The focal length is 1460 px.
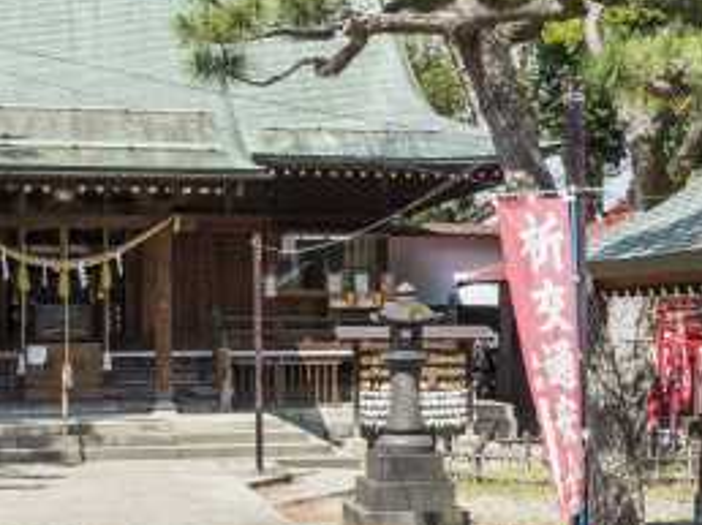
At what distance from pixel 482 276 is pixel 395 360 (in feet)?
28.4

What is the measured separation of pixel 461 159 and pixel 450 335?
8.47 feet

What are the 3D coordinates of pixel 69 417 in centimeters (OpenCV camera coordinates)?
(-368, 201, 1969)

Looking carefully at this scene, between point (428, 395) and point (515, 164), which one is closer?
point (515, 164)

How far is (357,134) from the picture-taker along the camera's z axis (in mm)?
21771

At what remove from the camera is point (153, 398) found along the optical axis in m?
21.2

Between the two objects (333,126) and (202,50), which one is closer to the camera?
(202,50)

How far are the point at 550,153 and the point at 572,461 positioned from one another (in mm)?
20334

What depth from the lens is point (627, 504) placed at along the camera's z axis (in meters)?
8.48

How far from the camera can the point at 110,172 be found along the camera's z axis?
1972 centimetres

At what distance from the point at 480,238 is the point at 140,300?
6931 mm

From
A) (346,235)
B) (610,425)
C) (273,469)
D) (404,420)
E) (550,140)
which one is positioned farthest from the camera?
(550,140)

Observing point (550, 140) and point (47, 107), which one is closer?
point (47, 107)

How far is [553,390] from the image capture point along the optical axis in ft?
24.9

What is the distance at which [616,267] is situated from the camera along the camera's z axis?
9.94 meters

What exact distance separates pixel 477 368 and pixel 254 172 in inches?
223

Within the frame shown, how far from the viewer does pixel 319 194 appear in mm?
22242

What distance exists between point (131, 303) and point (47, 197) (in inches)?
117

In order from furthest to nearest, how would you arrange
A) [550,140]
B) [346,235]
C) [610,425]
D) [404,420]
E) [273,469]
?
1. [550,140]
2. [346,235]
3. [273,469]
4. [404,420]
5. [610,425]

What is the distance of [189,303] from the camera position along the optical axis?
73.5 ft

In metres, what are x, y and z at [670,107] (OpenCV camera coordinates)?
(1.84, -0.89, 8.28)

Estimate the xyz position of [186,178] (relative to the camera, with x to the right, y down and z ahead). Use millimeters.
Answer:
(-2223, -1153, 19923)

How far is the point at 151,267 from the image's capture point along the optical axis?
22.0 m
